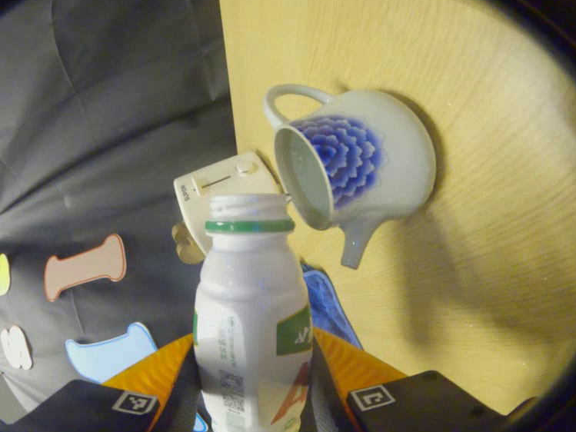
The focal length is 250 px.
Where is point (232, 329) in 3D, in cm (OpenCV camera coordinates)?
(-2.0, 5.0, 8.3)

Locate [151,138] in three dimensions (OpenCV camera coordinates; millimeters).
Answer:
(-369, -252, 565)

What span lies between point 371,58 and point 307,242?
30.5 centimetres

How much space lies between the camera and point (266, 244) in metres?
0.09

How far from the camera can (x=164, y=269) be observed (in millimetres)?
481

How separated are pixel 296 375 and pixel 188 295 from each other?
442mm

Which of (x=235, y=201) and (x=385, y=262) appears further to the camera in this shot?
(x=385, y=262)

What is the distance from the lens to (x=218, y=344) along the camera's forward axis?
8.4cm

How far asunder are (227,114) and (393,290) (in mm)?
642

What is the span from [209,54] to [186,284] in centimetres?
63.7

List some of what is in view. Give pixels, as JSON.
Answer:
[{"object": "white water bottle", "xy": [250, 314]}, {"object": "white teapot", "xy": [369, 161]}]

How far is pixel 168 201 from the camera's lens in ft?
1.86

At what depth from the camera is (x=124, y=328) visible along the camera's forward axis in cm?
39.5

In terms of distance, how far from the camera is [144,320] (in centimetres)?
41.5

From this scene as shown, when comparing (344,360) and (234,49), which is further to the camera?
(234,49)

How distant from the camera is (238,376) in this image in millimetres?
80

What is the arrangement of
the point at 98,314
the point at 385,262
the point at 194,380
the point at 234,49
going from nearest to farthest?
the point at 194,380 < the point at 385,262 < the point at 234,49 < the point at 98,314

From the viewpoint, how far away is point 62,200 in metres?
0.51
